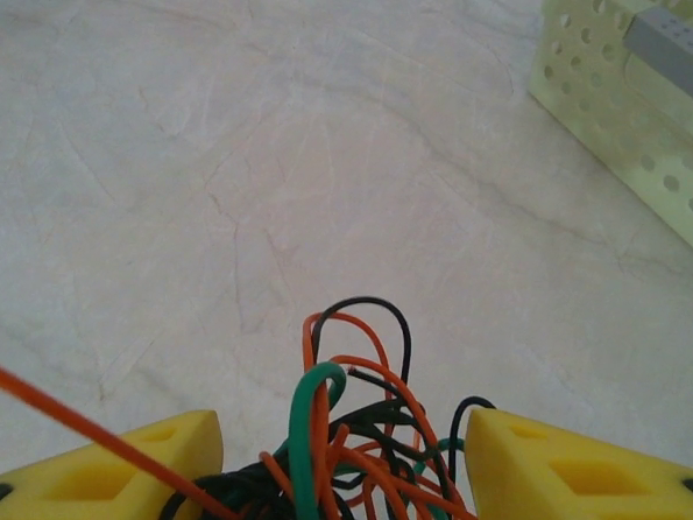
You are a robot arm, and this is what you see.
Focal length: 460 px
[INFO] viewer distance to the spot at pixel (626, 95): 8.2 in
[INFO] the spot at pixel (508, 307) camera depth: 8.2 in
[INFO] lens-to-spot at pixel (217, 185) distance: 10.0 in
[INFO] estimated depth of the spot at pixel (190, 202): 9.8 in
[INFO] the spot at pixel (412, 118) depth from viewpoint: 10.7 in
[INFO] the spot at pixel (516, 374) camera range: 7.6 in
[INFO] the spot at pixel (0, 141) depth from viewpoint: 11.1 in
